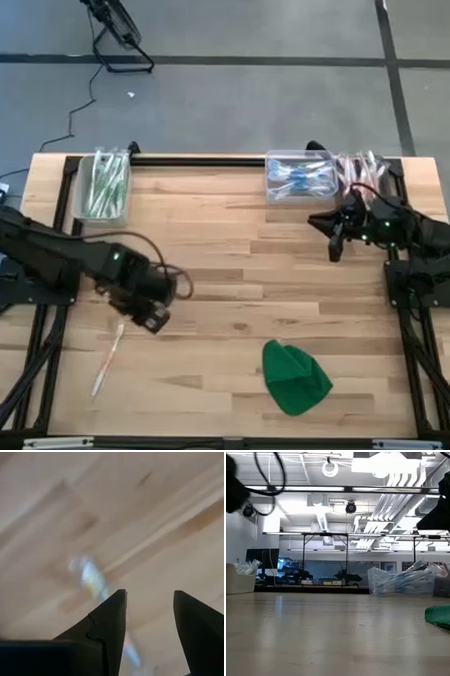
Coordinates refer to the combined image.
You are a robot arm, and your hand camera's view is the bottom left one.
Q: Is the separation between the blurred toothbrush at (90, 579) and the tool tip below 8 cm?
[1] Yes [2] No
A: 2
